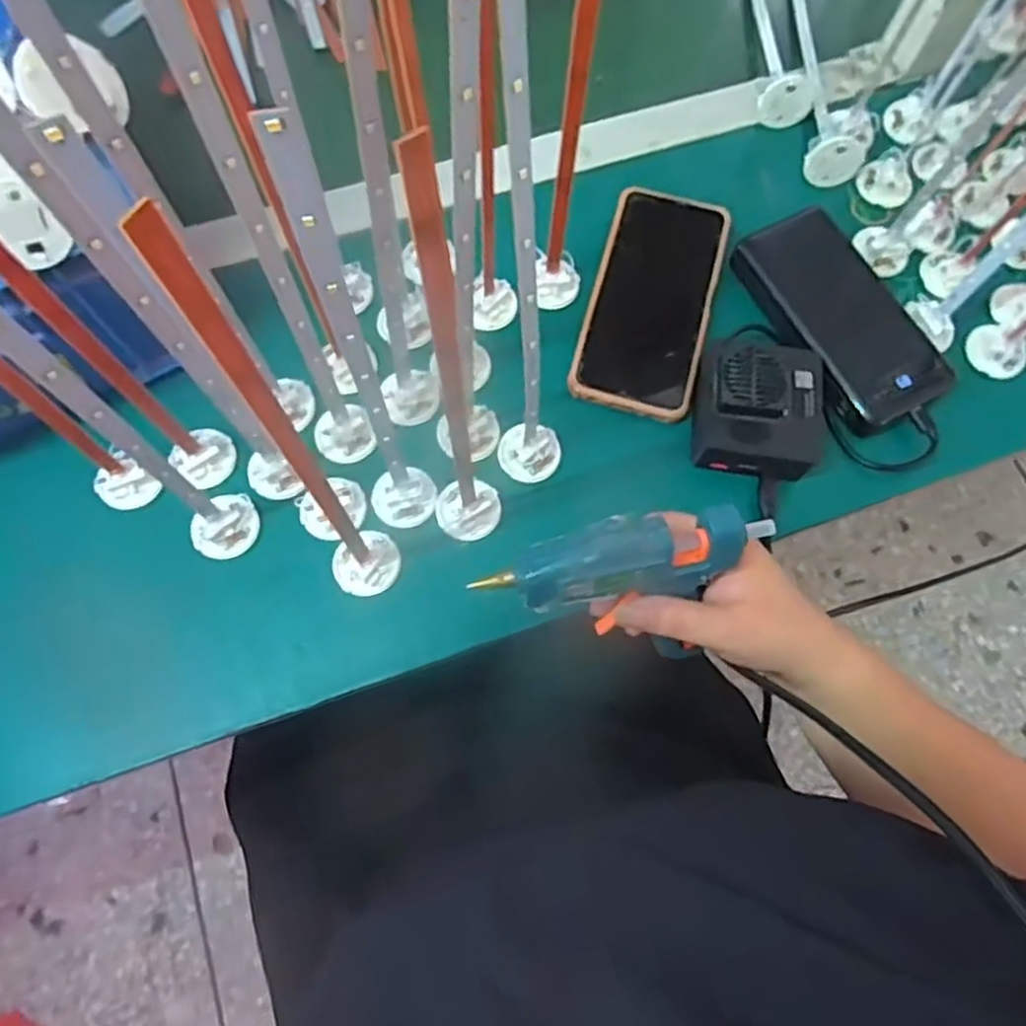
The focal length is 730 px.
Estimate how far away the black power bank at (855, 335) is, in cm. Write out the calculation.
Opposite edges: (767, 226), (912, 412)
Physical size across the view ≈ 16.0 cm
Size in the image = √((912 − 767)² + (412 − 226)²) = 236 px
Distance from the camera = focal length × physical size ÷ size in the image = 730 × 16.0 ÷ 236 = 49.5 cm
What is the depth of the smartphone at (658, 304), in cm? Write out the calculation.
Opposite edges: (677, 197), (623, 411)
Physical size across the view ≈ 14.9 cm
Size in the image = √((677 − 623)² + (411 − 197)²) = 221 px
Distance from the camera = focal length × physical size ÷ size in the image = 730 × 14.9 ÷ 221 = 49.2 cm
